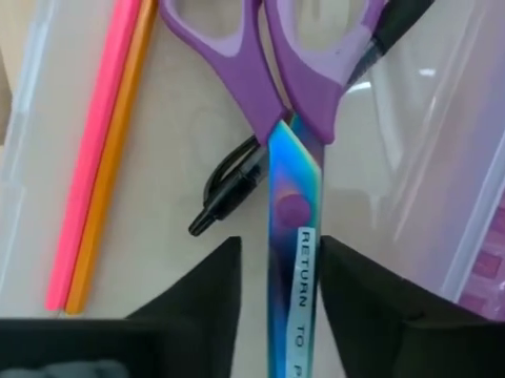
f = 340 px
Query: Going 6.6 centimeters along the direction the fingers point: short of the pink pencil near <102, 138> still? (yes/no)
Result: no
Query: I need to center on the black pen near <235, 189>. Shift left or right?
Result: It's left for the black pen near <235, 189>.
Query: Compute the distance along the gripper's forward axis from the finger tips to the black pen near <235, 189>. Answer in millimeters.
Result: I'd say 16 millimeters.
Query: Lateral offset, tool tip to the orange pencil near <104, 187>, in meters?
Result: Approximately 0.064 meters left.
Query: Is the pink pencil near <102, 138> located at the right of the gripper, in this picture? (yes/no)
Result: no
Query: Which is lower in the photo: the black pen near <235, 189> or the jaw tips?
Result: In the photo, the jaw tips appear lower than the black pen near <235, 189>.
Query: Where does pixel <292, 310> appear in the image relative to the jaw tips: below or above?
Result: Pixel <292, 310> appears below the jaw tips in the image.
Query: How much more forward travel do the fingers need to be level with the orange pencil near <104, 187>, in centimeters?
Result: Still 2.5 centimeters.
